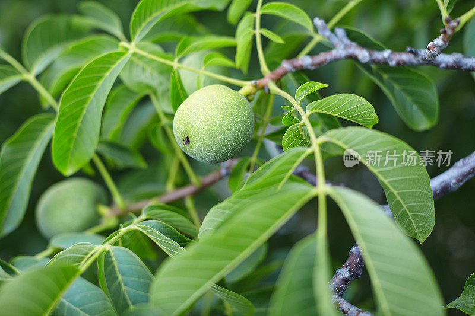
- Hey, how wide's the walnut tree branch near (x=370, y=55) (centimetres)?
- 1.0 cm
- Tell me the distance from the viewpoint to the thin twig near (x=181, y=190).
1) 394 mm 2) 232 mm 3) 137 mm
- 1) 394 mm
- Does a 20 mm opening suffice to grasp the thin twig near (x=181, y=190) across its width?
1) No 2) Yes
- 2) Yes
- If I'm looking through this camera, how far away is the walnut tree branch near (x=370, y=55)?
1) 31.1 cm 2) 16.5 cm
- 1) 31.1 cm
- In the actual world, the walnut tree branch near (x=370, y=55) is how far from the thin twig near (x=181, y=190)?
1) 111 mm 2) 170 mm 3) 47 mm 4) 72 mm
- 2) 170 mm
